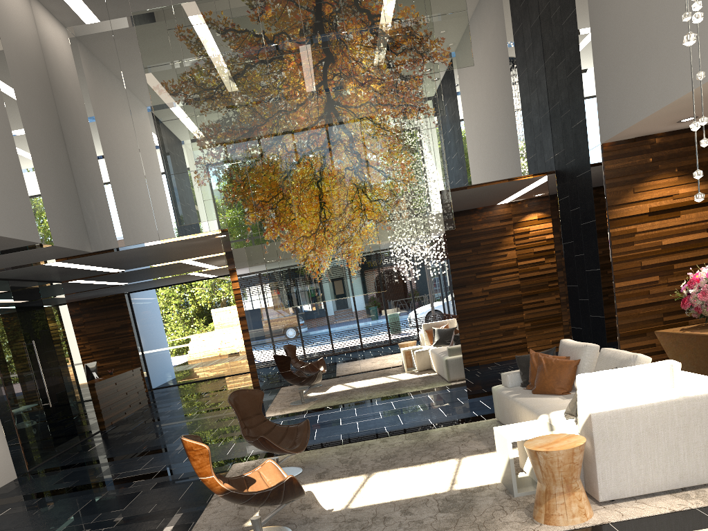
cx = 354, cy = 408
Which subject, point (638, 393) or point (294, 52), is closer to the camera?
point (638, 393)

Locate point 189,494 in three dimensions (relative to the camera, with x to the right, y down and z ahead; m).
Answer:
(-1.68, 0.87, 6.09)

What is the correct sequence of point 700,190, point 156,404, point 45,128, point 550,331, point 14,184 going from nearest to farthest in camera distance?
point 14,184 → point 700,190 → point 45,128 → point 550,331 → point 156,404

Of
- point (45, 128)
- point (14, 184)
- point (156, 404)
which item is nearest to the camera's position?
point (14, 184)

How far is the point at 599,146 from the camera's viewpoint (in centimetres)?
644

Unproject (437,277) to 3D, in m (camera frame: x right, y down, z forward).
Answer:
(1.11, -1.75, 7.97)

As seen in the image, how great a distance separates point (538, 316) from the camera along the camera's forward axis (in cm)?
1100

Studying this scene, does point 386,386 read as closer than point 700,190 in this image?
No

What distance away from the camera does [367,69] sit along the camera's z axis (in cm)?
663

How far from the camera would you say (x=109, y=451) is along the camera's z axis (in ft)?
29.7

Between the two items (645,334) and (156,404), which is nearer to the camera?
(645,334)

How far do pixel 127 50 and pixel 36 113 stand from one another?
1.41 m

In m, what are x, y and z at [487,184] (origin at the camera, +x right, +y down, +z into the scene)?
(1.80, -3.00, 8.00)

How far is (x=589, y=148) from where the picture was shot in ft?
22.0

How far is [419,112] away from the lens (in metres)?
6.72

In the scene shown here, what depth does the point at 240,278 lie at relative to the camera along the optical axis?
7911mm

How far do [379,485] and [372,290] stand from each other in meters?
2.75

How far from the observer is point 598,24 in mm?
6026

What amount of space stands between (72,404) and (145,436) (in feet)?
5.33

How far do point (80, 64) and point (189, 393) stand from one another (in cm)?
830

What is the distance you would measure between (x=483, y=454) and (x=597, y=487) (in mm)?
1669

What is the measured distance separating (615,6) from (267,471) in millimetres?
5438

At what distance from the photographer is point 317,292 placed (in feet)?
23.2
